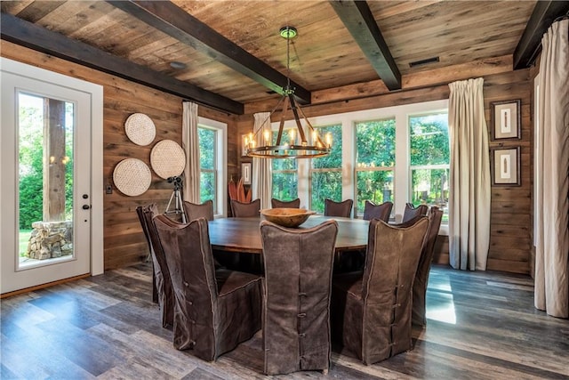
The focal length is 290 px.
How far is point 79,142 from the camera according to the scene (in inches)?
134

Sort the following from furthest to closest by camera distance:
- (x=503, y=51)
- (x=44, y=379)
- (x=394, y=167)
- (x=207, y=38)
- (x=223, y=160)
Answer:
1. (x=223, y=160)
2. (x=394, y=167)
3. (x=503, y=51)
4. (x=207, y=38)
5. (x=44, y=379)

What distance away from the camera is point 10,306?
8.63 ft

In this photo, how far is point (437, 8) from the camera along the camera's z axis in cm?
255

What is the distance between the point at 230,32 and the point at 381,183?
3.01 metres

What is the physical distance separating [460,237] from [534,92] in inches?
74.3

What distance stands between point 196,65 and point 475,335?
4.07 m

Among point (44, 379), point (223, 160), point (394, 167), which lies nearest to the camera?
point (44, 379)

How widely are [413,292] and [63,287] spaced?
3.51 metres

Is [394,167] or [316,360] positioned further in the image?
[394,167]

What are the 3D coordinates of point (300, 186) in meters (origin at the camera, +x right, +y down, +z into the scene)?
(0.29, -0.06, 5.11)

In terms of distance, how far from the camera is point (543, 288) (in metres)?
2.55

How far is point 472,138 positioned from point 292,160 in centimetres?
278

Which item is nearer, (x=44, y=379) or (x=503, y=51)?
(x=44, y=379)

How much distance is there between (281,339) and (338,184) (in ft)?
11.3

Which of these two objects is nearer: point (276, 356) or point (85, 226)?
point (276, 356)

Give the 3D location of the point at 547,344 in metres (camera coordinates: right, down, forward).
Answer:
(1.82, 1.07, 2.00)

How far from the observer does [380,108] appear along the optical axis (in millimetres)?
4430

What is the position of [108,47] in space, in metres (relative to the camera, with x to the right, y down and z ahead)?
(-2.02, -1.64, 3.33)

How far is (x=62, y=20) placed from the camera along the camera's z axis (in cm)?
279

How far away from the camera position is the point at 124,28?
9.50 feet

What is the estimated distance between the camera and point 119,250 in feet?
12.6

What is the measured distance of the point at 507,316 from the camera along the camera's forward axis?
8.02 ft
